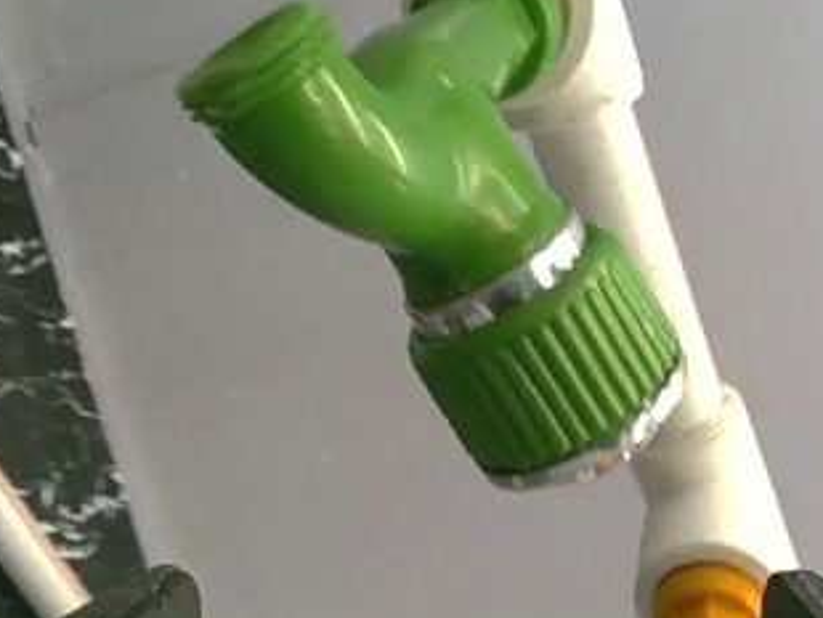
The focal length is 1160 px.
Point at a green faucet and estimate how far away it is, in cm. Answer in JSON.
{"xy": [365, 133], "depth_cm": 13.7}
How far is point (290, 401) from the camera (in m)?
0.72
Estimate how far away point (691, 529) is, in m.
0.29
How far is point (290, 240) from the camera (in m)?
0.70
